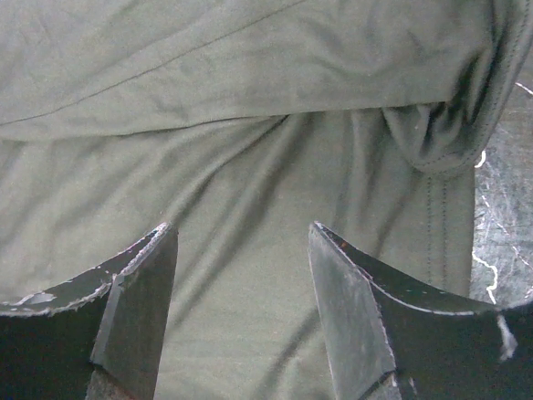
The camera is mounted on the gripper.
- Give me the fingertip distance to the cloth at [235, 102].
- 9.1 cm
